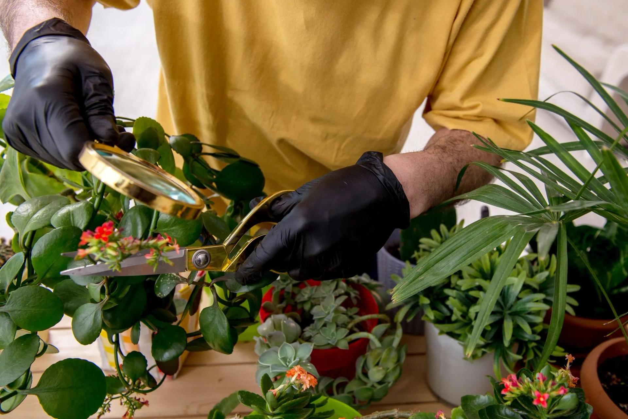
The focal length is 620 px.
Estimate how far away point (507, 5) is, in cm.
71.8
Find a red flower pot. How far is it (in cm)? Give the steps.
Position in the image: (336, 354)
Edges: (323, 376), (361, 285)
Size in pixels = sqrt((361 - 323)^2 + (376 - 285)^2) = 99 px
True size: about 11.0 cm
Depth = focal length * true size / size in pixels = 620 * 11.0 / 99 = 68.9 cm
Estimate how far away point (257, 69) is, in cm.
79.0
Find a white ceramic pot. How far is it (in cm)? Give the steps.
Position in the image: (455, 368)
Edges: (425, 340), (482, 394)
Size in pixels = sqrt((482 - 425)^2 + (394 - 340)^2) = 79 px
True size: about 9.1 cm
Depth = focal length * true size / size in pixels = 620 * 9.1 / 79 = 71.4 cm
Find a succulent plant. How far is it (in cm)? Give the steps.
Position in the image: (507, 310)
Edges: (393, 278), (573, 312)
Size in pixels = sqrt((573 - 393)^2 + (312 - 278)^2) = 183 px
True size: about 20.8 cm
Depth = focal length * true size / size in pixels = 620 * 20.8 / 183 = 70.5 cm
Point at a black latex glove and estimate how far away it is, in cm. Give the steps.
Position in the image: (331, 224)
Edges: (236, 280), (400, 184)
Size in pixels = sqrt((400 - 236)^2 + (280 - 184)^2) = 190 px
True size: about 18.6 cm
Depth = focal length * true size / size in pixels = 620 * 18.6 / 190 = 60.7 cm
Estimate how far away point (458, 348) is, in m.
0.701
